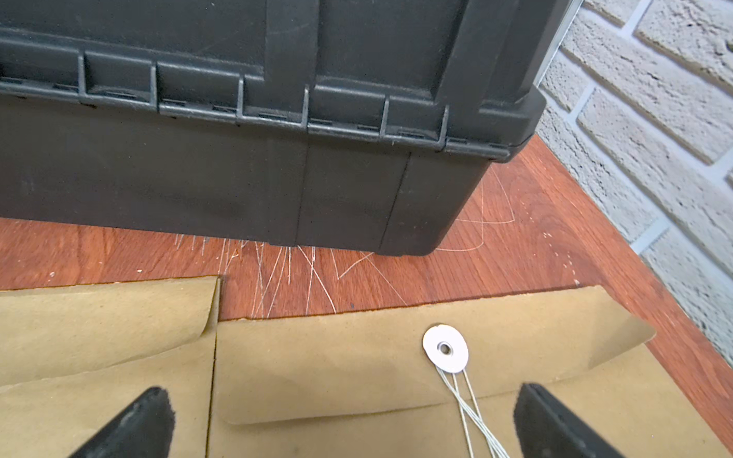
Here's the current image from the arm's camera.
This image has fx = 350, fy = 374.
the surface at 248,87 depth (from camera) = 13.4cm
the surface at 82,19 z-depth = 11.7cm
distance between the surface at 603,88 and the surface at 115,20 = 42.4cm
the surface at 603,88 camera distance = 36.9cm
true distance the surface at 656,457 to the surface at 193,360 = 23.2cm
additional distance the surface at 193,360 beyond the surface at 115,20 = 4.1cm
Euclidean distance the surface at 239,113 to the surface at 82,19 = 6.2cm
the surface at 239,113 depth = 13.6cm
